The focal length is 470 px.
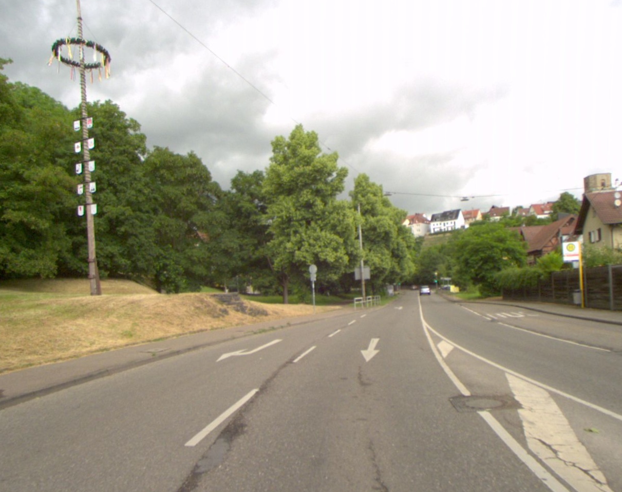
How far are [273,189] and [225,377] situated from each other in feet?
105

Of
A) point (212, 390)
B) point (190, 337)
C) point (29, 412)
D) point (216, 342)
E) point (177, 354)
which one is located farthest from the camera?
point (190, 337)

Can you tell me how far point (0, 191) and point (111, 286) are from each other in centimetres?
945

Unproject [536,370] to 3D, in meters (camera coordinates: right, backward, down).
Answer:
(4.44, -8.97, 2.45)

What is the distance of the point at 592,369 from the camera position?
8840 mm

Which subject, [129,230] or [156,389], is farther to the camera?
[129,230]

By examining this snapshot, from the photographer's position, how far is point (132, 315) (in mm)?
18021

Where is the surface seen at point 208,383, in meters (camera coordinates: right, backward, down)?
(-1.97, -8.71, 2.63)

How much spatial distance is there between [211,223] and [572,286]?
3822cm

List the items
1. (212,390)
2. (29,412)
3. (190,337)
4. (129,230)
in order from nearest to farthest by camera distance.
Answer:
(29,412)
(212,390)
(190,337)
(129,230)

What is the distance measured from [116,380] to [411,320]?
56.6 feet

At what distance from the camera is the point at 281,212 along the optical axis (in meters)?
38.4

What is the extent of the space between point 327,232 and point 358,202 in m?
18.9

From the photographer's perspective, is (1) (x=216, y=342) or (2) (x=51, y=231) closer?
(1) (x=216, y=342)

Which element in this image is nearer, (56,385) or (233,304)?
(56,385)

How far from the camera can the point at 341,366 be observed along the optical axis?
10123 millimetres

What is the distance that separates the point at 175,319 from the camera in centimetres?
1881

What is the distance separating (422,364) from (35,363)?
870cm

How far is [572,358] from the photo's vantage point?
10379 mm

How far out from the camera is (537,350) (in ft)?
39.0

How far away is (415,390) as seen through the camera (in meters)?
7.52

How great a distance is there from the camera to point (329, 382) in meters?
8.47

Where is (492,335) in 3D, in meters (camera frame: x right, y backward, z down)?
(6.12, -15.53, 3.05)
